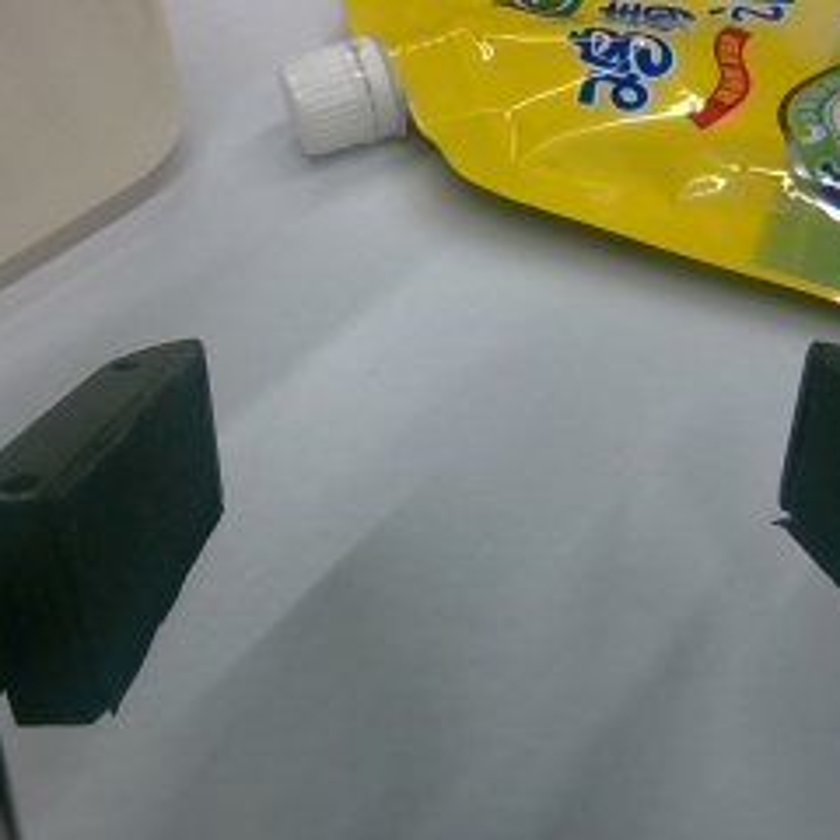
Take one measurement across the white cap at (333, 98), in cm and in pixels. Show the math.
Actual size ~ 2.1 cm
Endpoints: (293, 111), (394, 81)
Apparent size = sqrt((394 - 293)**2 + (111 - 81)**2) = 105 px
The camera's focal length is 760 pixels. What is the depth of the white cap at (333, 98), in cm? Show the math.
Distance from the camera = focal length * actual size / apparent size = 760 * 2.1 / 105 = 15.2 cm
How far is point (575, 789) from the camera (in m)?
0.101
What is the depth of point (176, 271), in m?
0.150
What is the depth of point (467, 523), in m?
0.121
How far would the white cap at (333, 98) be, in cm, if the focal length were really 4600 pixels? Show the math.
Distance from the camera = focal length * actual size / apparent size = 4600 * 2.1 / 105 = 92.0 cm
